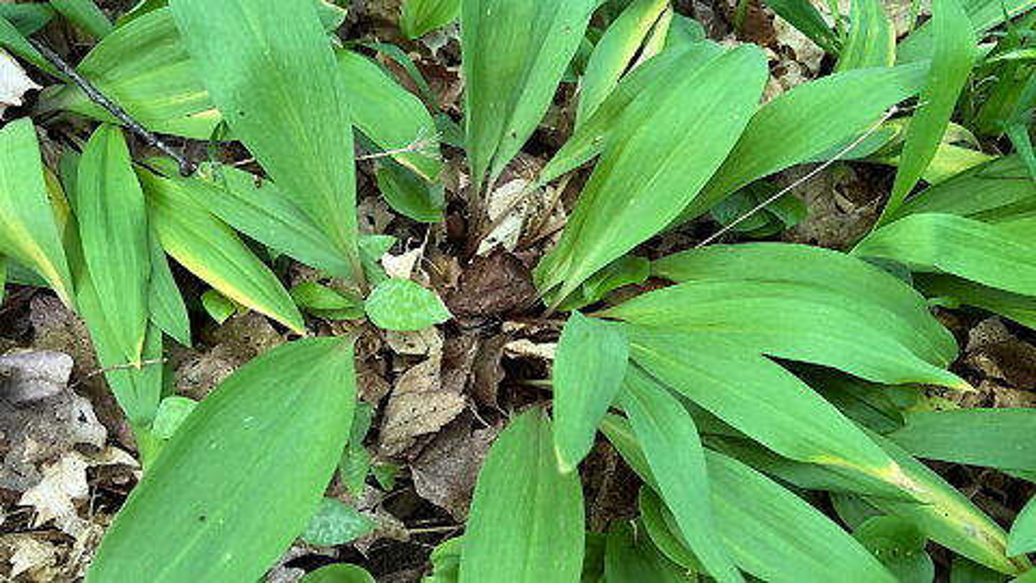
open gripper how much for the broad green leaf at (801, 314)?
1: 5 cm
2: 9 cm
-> 1: 5 cm
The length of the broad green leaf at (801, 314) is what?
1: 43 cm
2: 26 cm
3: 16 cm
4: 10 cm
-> 3: 16 cm
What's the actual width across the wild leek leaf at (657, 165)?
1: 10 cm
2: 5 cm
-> 2: 5 cm
